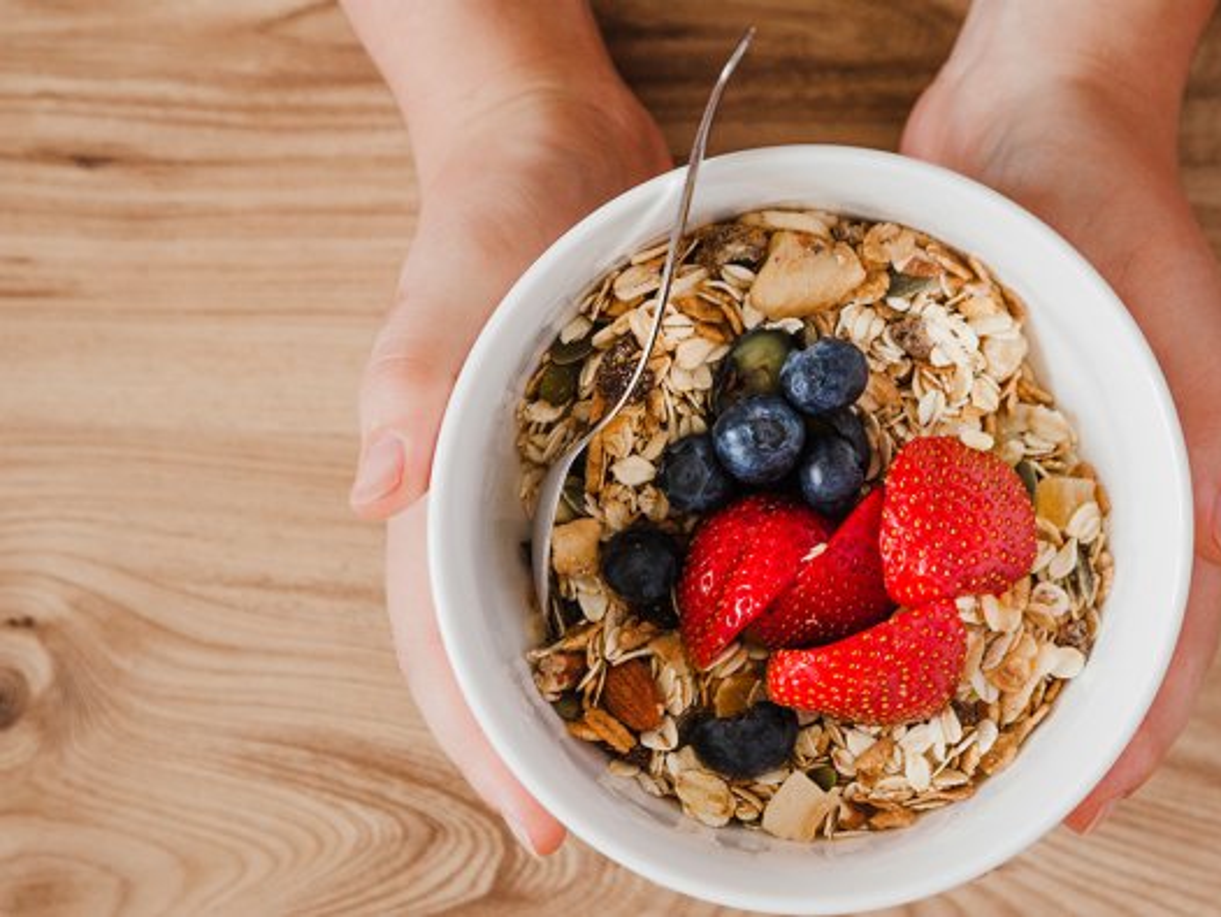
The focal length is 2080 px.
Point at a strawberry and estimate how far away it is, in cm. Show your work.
Location: (876, 669)
Edges: (769, 695), (966, 648)
Size in the image = √((966 − 769)² + (695 − 648)²) = 203 px
Real size ≈ 3.8 cm
Distance from the camera = focal length × real size ÷ size in the image = 2080 × 3.8 ÷ 203 = 38.9 cm
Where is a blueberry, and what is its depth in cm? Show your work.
Location: (746, 741)
Edges: (697, 751), (797, 730)
Size in the image = √((797 − 697)² + (751 − 730)²) = 102 px
Real size ≈ 1.9 cm
Distance from the camera = focal length × real size ÷ size in the image = 2080 × 1.9 ÷ 102 = 38.7 cm
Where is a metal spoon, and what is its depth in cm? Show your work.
Location: (644, 358)
Edges: (542, 604), (750, 29)
Size in the image = √((750 − 542)² + (604 − 29)²) = 611 px
Real size ≈ 11.5 cm
Distance from the camera = focal length × real size ÷ size in the image = 2080 × 11.5 ÷ 611 = 39.1 cm
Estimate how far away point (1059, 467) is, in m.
0.402
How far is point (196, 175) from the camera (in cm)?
49.3
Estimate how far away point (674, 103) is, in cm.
49.0
